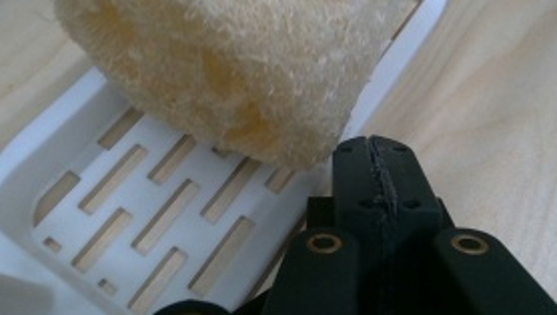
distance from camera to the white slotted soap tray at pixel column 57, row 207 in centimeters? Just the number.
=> 12.0
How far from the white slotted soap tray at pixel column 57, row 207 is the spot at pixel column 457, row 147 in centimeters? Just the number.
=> 11.2
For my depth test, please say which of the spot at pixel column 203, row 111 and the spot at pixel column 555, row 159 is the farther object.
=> spot at pixel column 555, row 159
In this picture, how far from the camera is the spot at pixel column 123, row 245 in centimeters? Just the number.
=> 11.6
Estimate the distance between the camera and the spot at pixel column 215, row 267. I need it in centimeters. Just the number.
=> 11.3
